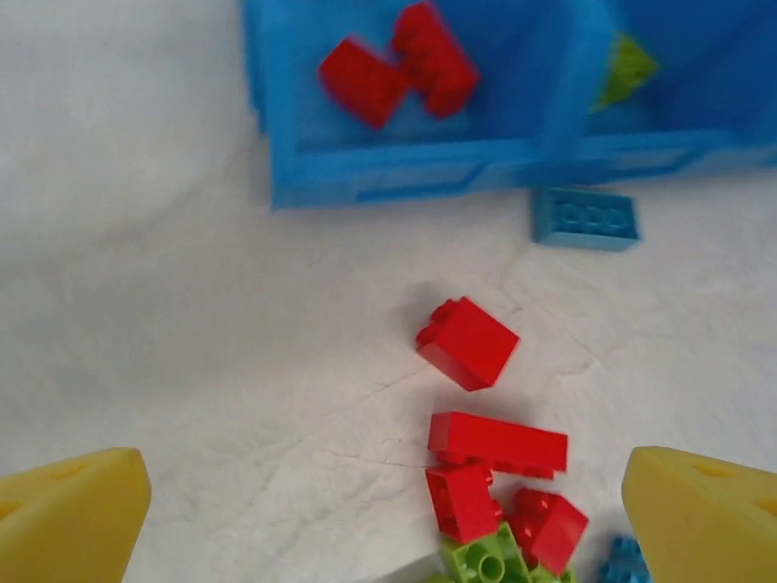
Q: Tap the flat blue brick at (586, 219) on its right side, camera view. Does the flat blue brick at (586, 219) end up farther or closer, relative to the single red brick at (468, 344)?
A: Closer
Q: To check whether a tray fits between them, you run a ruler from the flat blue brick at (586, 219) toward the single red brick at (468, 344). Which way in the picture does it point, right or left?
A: Left
